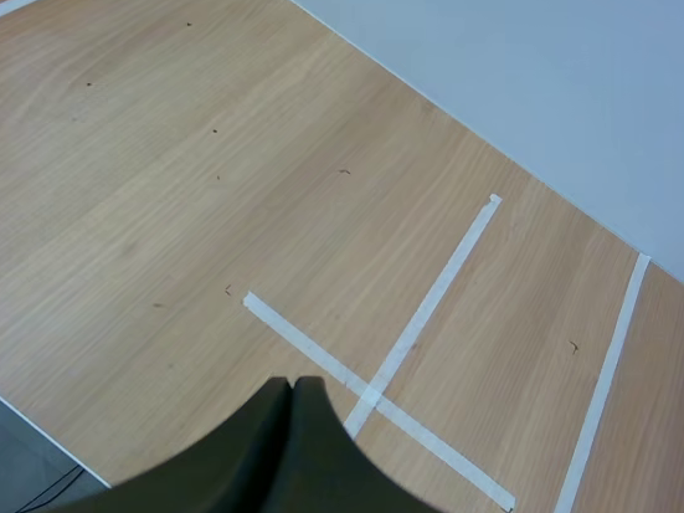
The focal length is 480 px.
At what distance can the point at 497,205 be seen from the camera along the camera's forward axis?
47.0 centimetres

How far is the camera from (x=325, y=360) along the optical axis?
1.158 ft

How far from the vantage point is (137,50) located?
44.0 centimetres

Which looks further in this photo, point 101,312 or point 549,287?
point 549,287

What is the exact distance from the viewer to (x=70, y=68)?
0.41m

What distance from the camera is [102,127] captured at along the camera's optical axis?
39.5 cm

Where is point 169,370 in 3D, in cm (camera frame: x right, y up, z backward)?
(-11.5, -7.7, -32.2)

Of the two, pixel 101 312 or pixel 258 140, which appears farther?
pixel 258 140

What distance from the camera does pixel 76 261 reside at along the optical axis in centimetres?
33.9

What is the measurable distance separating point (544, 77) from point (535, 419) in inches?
11.68

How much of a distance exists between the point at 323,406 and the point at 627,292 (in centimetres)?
46.2

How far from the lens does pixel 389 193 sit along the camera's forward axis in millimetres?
442

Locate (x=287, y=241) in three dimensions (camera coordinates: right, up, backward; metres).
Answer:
(-0.044, 0.012, -0.390)

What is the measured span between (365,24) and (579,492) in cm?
47.0

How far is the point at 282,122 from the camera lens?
0.45m

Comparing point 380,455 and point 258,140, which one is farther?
point 258,140

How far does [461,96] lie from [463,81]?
1.7 centimetres
